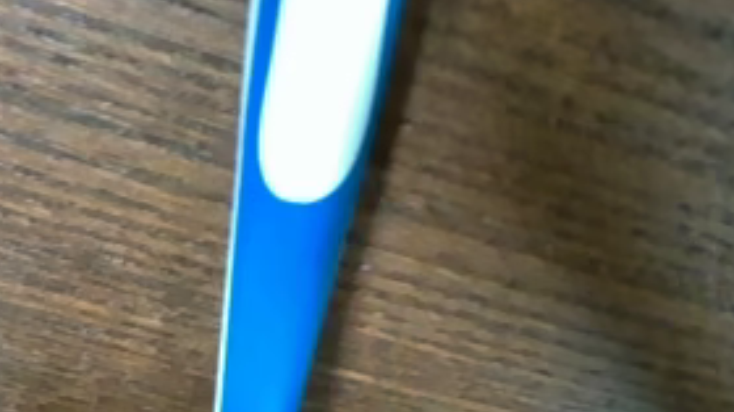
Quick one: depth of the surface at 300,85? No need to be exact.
Estimated at 6 cm.
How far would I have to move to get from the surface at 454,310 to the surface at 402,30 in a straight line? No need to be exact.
3 cm or so.
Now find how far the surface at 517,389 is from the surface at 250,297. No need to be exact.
About 3 cm, straight-line.
